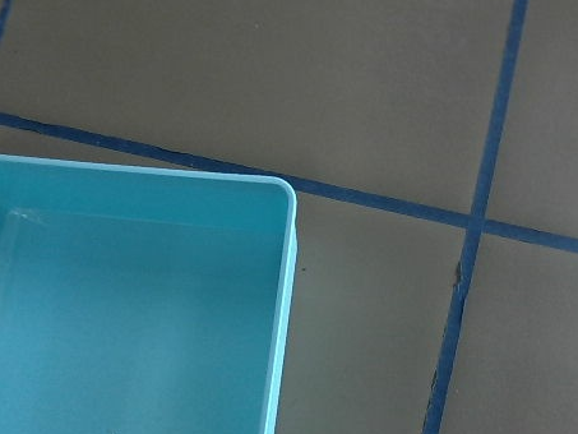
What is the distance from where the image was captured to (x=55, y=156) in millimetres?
463

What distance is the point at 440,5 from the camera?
45.3 cm

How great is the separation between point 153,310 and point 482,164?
0.841ft

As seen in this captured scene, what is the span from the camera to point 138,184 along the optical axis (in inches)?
13.98

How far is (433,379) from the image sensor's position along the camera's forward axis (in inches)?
15.28

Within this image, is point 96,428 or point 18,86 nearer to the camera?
point 96,428

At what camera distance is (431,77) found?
1.443 feet

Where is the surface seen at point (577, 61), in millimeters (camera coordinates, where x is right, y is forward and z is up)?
(210, 429, 113)

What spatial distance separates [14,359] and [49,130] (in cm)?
17.6

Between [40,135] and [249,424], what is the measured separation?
0.274 m

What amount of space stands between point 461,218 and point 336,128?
11.2cm

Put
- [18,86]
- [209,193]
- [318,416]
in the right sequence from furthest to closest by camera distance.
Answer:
[18,86] > [318,416] > [209,193]

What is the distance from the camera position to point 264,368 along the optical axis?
39.9cm

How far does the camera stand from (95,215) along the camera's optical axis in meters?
0.442

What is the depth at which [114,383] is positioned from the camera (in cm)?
41.0

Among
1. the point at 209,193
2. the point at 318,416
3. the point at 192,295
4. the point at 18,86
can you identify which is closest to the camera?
the point at 209,193

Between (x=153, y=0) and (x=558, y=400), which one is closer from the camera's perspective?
(x=558, y=400)

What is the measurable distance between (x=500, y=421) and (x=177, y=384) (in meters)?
0.217

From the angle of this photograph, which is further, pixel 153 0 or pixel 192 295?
pixel 153 0

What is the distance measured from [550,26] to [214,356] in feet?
1.127

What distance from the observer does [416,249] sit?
1.345ft

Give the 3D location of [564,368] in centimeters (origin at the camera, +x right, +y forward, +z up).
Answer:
(18.2, 38.0, -10.0)

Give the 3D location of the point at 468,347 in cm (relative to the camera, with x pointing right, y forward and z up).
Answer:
(12.1, 39.0, -8.8)
